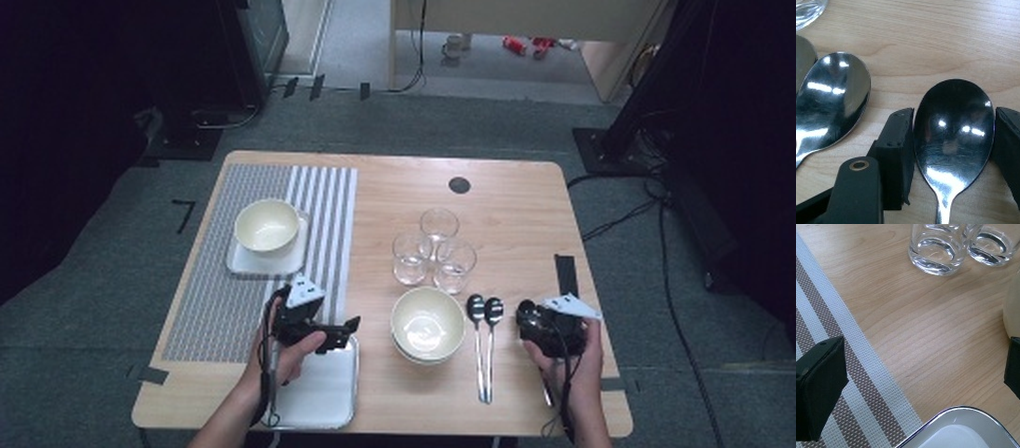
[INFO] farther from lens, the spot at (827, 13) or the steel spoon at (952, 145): spot at (827, 13)
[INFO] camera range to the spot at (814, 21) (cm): 17
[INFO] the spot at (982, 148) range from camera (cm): 9
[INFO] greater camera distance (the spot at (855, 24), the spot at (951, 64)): spot at (855, 24)
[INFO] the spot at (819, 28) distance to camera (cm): 16
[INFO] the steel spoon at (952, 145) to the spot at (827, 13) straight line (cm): 14
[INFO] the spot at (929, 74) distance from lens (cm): 13
